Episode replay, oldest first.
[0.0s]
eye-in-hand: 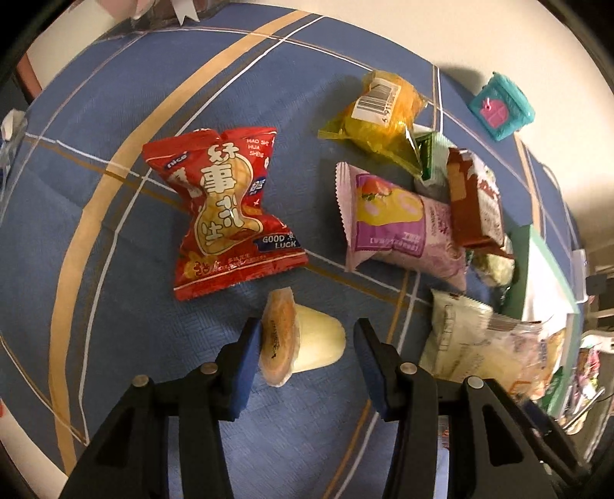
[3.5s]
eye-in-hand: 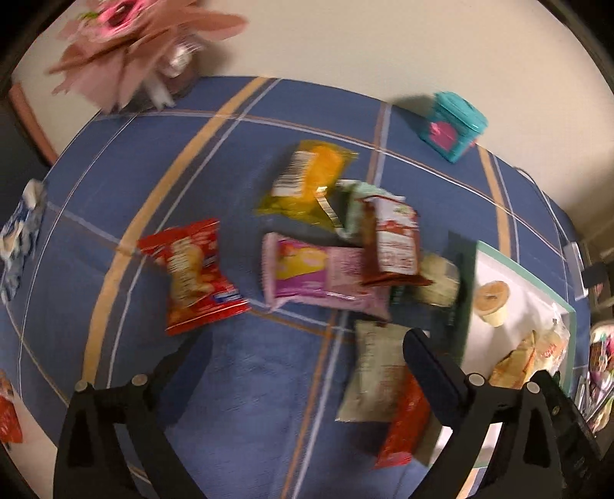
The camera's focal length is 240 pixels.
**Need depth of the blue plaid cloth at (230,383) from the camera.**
16.6 cm

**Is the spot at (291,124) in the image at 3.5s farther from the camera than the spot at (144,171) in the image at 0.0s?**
Yes

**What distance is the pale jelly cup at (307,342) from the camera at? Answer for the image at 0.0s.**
10.2 cm

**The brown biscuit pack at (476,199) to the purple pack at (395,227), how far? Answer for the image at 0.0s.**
6.2 cm

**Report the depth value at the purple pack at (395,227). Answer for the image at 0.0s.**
11.3 cm

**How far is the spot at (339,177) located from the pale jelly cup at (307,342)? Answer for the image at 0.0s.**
9.3 cm

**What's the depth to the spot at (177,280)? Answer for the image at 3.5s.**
15.1 cm

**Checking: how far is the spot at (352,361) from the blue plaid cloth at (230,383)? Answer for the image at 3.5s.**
10.2 cm

